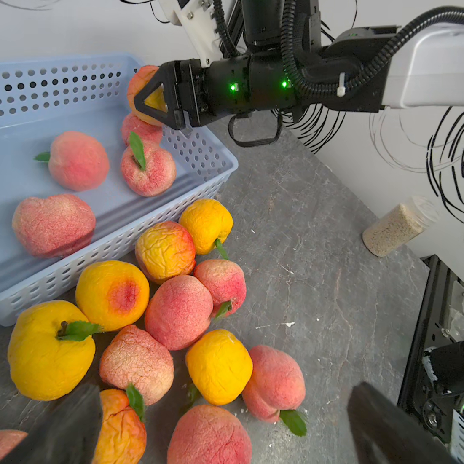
Query: the move from the leaf at (x=292, y=417) to the orange-pink peach at (x=135, y=361) in camera left/right, up/down, forward/back?
a. 0.145 m right, 0.060 m up, 0.022 m back b. 0.145 m right, 0.060 m down, 0.022 m back c. 0.145 m left, 0.060 m down, 0.022 m back d. 0.145 m left, 0.060 m up, 0.022 m back
Result: d.
Query: I'm trying to figure out the layout here. Is the pink peach at (x=53, y=223) on the left or the right of the orange-pink peach at (x=135, y=361) in the photo?
a. left b. right
Result: a.
Query: Compared to the pink peach at (x=53, y=223), which way vertically is the orange-pink peach at (x=135, y=361) in the image, down or up?
a. down b. up
Result: a.
